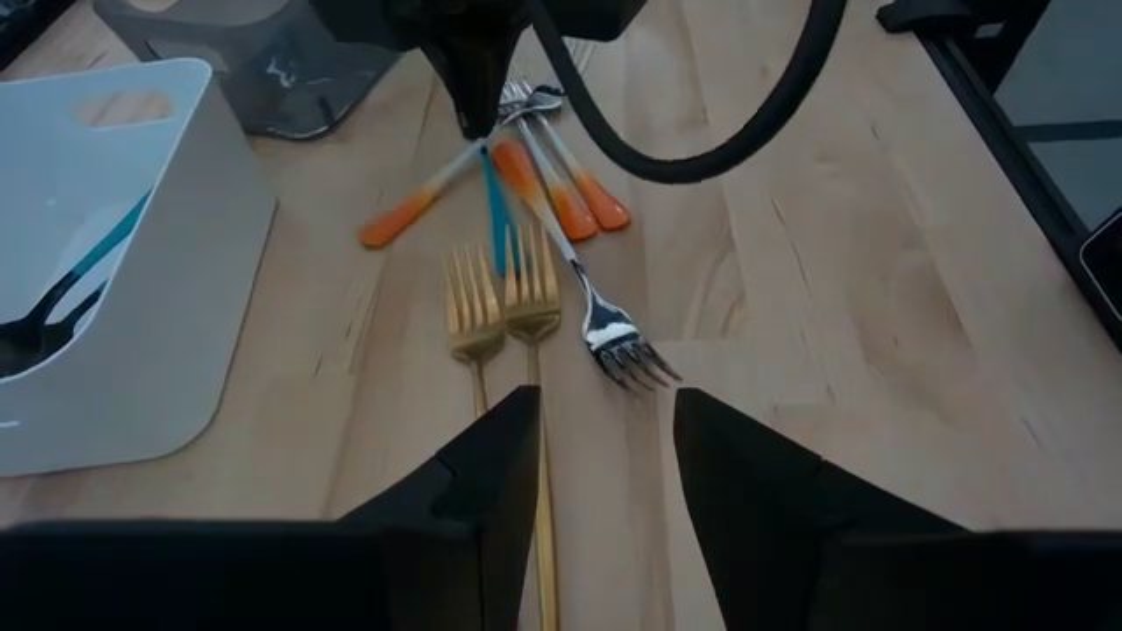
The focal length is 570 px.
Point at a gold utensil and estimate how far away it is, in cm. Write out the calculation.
Location: (474, 314)
Opposite edges: (449, 333), (502, 327)
Size in pixels = √((502 - 449)² + (333 - 327)²) = 53 px
Actual size ≈ 2.6 cm
Distance = focal length × actual size / size in pixels = 570 × 2.6 / 53 = 28.0 cm
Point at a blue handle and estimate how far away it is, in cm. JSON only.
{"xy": [107, 239], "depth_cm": 28.1}
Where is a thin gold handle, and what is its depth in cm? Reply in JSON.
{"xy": [547, 542], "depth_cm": 21.4}
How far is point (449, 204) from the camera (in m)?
0.330
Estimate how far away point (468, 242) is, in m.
0.311
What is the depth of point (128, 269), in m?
0.211
